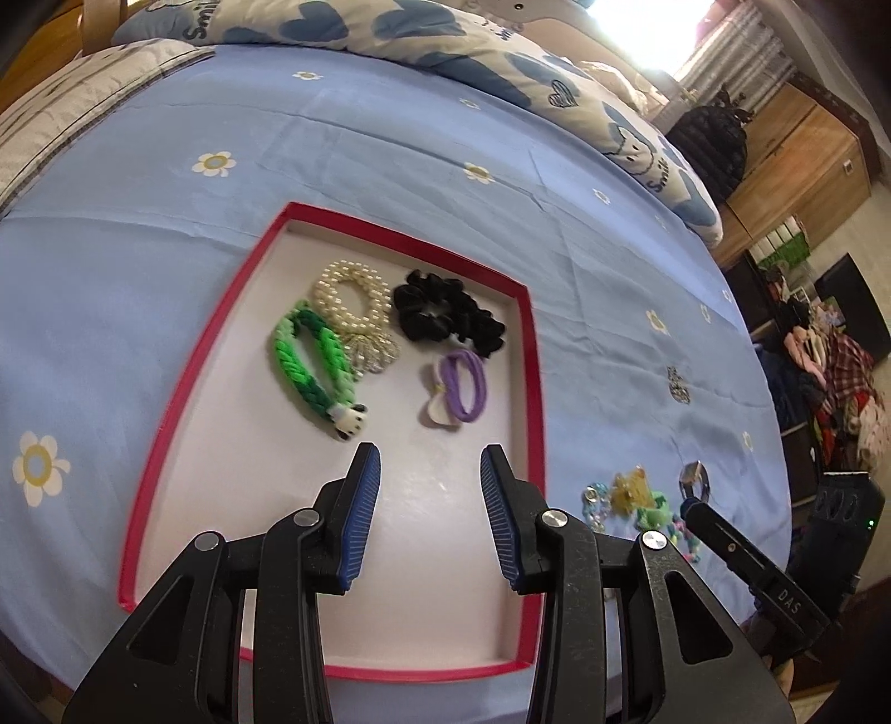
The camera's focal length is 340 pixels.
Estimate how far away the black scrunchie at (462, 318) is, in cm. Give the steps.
Actual size ≈ 8.5 cm
Opposite edges: (393, 300), (504, 326)
Size in the image = √((504 - 393)² + (326 - 300)²) = 114 px
Depth = focal length · actual size / size in the image = 340 · 8.5 / 114 = 25.4 cm
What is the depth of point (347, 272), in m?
0.240
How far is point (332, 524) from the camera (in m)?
0.076
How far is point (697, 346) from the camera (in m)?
0.474
